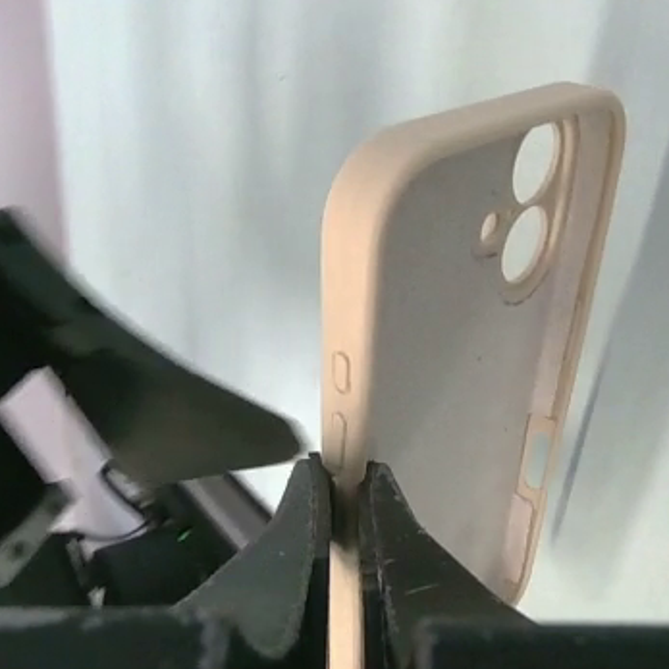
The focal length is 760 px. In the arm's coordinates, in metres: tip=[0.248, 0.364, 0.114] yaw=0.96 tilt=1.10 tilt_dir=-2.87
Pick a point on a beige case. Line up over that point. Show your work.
Beige case: pixel (452, 336)
Where the gripper would land: (436, 456)
Offset right in the picture ≈ 0.003 m
Offset up in the picture ≈ 0.027 m
Picture right, in the arm's axes = (cos(yaw), sin(yaw)) = (cos(0.96), sin(0.96)) = (0.574, 0.819)
Picture up, in the arm's axes = (-sin(yaw), cos(yaw)) = (-0.819, 0.574)
Move = offset right * picture right + offset up * picture up = 0.003 * (0.574, 0.819) + 0.027 * (-0.819, 0.574) = (-0.020, 0.018) m
Goal = tip + move = (0.248, 0.364) + (-0.020, 0.018) = (0.228, 0.382) m
Length of the move = sqrt((-0.020)^2 + 0.018^2) = 0.027 m
Lined up before the move (within 0.02 m)? 0.027 >= 0.02, so no
